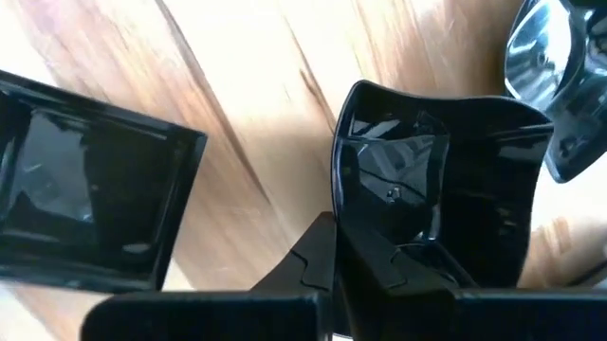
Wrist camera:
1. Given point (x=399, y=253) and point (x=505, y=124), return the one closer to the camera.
point (x=399, y=253)
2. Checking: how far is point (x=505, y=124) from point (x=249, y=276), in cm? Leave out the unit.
11.5
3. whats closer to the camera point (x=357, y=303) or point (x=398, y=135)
point (x=357, y=303)
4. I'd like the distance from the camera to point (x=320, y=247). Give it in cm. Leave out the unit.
7.7
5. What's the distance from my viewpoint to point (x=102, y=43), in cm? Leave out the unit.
9.9
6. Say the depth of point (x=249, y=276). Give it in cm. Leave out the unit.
12.9
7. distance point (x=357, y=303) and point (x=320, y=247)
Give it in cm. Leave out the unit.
1.7
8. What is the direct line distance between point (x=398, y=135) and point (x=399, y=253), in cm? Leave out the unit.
6.0
